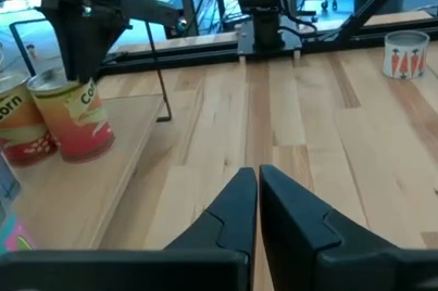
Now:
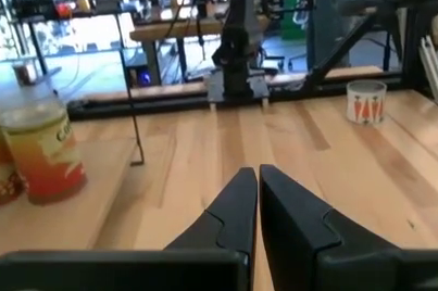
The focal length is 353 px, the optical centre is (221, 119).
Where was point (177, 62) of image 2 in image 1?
[215, 4]
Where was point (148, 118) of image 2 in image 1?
[178, 72]
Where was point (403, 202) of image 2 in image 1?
[431, 167]
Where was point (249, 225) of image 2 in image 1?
on the gripper
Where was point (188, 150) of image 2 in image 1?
[215, 106]
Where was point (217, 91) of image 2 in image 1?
[248, 43]
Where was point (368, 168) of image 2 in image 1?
[399, 129]
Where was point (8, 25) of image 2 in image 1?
out of view
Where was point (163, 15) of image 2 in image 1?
out of view
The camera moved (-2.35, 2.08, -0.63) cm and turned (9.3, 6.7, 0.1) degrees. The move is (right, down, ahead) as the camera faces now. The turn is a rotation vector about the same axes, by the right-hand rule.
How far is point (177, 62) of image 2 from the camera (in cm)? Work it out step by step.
Same point in image 1: (215, 4)
Lens distortion: small
With the camera's turn undone = (215, 4) rotated by (-9.3, -6.7, -0.1) degrees = (174, 64)
Parallax in x = 174 - 177 = -3 px, too small to triangulate
Depth by eye ≈ 299.8 cm
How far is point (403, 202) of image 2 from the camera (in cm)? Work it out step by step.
Same point in image 1: (431, 167)
Lens distortion: small
With the camera's turn undone = (431, 167) rotated by (-9.3, -6.7, -0.1) degrees = (385, 222)
Parallax in y = 222 - 202 = 20 px
Pixels from centre = 222 - 119 = 103 px
Depth = (focal length * move down - pixels from centre * move ahead) / parallax = (353 * 2.08 - 103 * (-0.63)) / 20 = (734.24 - (-64.89)) / 20 = 799.13 / 20 = 40.0 cm
